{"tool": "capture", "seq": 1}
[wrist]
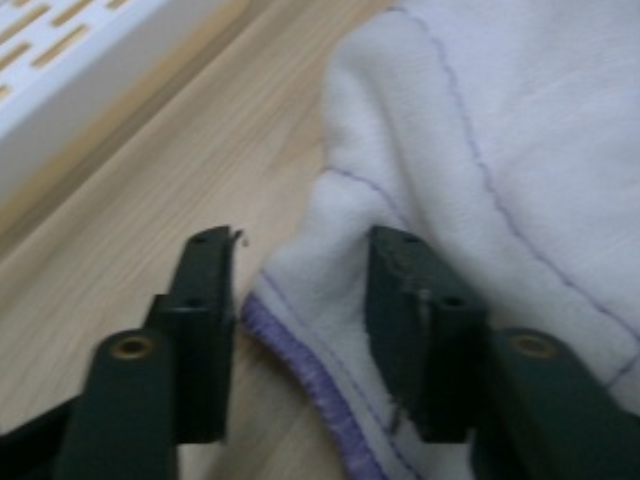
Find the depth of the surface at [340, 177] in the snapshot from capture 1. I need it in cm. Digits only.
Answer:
12
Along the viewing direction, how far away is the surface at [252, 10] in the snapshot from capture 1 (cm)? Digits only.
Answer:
17
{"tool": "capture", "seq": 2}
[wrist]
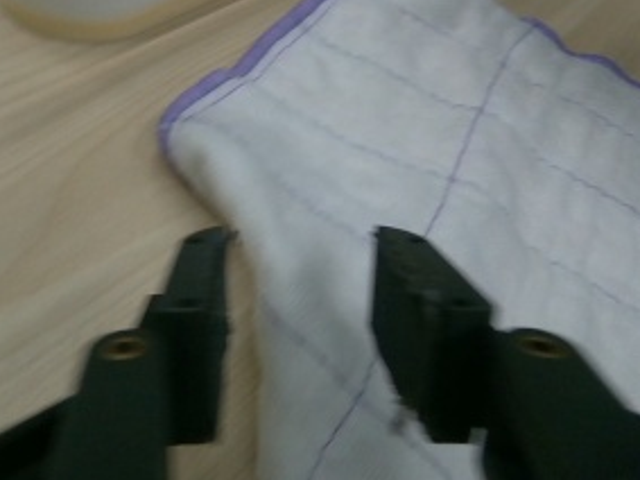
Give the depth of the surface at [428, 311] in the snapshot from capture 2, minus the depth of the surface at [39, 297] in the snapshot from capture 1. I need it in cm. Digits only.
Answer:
-4
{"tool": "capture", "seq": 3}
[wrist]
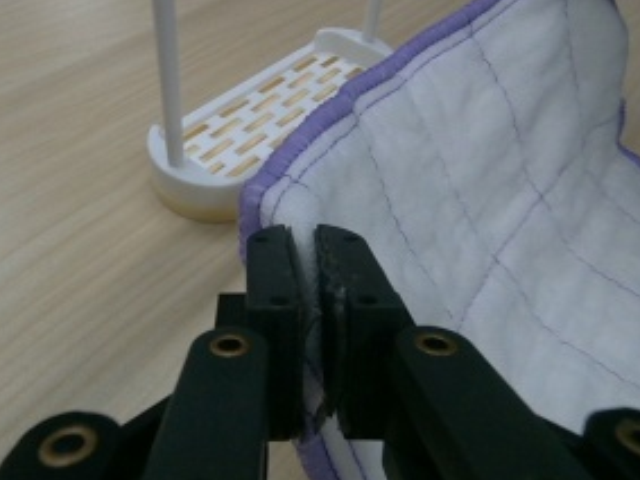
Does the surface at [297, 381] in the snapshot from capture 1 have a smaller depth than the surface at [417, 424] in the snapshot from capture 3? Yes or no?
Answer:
no
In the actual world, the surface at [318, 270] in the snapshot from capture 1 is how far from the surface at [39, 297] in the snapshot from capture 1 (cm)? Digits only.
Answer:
7
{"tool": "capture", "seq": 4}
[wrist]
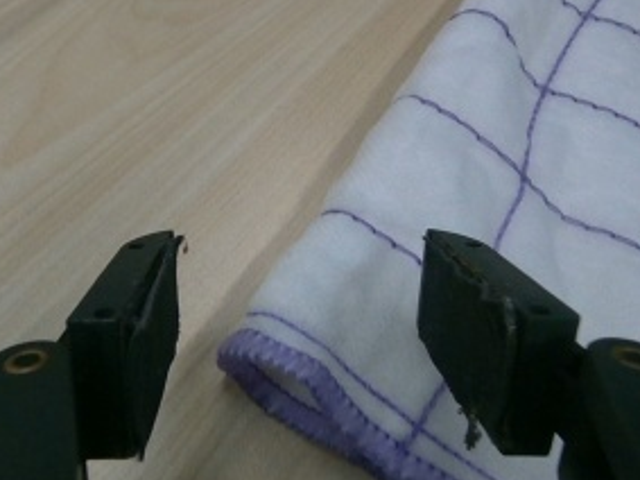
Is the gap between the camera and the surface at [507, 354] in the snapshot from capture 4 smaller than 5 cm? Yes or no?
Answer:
no
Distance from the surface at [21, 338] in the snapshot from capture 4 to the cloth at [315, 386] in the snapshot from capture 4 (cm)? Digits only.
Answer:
7
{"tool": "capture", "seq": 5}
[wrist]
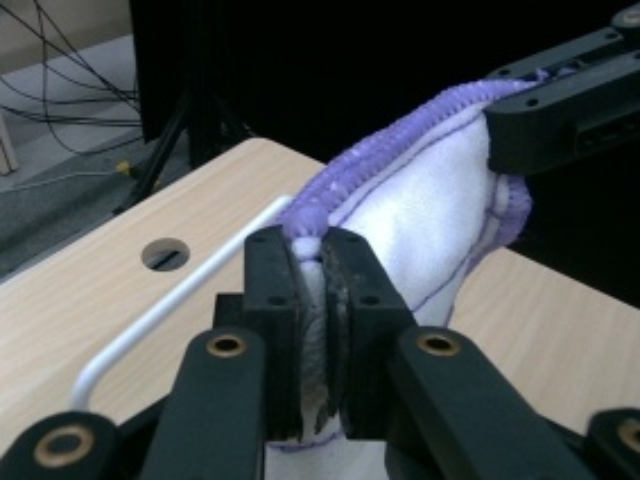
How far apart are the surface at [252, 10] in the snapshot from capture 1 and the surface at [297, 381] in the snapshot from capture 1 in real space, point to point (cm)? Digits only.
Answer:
13
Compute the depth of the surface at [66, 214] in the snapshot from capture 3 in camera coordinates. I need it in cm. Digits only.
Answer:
22
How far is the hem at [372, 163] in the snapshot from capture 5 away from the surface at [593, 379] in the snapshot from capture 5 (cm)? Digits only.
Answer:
41
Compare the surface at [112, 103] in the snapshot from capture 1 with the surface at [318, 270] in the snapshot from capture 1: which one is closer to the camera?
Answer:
surface at [318, 270] in the snapshot from capture 1
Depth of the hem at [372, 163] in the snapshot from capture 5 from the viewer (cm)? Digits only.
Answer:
13
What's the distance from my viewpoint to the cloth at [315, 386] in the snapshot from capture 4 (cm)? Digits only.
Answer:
11
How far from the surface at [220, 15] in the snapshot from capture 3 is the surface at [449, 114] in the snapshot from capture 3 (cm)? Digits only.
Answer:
24
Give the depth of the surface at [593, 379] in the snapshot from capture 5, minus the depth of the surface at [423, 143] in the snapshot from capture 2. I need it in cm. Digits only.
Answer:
26
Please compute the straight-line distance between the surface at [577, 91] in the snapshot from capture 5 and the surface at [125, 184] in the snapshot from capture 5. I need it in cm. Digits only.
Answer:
158
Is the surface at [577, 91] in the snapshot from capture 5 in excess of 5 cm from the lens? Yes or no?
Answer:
yes
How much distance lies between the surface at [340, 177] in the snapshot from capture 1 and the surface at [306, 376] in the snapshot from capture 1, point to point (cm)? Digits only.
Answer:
5
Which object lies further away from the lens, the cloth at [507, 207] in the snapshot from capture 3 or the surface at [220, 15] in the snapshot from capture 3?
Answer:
surface at [220, 15] in the snapshot from capture 3
